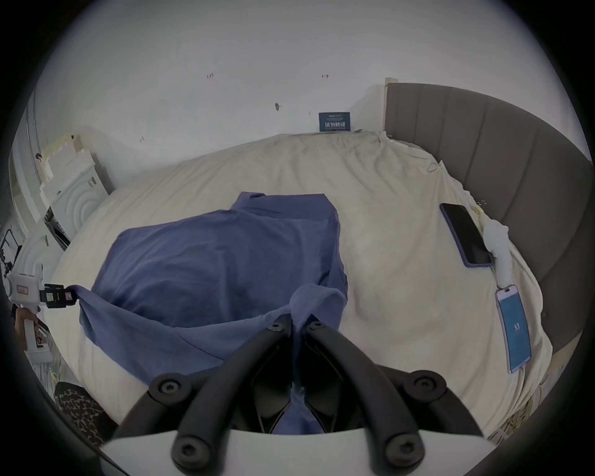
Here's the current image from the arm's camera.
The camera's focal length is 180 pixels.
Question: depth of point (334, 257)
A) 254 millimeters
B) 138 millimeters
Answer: A

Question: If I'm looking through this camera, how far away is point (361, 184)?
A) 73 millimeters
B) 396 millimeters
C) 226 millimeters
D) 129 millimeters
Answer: B

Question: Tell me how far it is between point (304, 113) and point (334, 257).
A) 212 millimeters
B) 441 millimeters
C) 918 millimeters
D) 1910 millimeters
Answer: C

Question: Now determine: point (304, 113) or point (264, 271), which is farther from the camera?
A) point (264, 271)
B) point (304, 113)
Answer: B

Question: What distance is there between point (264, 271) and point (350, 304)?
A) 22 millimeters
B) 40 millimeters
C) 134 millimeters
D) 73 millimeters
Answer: C

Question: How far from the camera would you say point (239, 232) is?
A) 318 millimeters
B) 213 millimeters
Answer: A

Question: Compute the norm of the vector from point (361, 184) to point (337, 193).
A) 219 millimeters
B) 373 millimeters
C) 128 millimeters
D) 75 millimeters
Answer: D

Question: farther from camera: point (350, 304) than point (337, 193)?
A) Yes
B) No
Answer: B

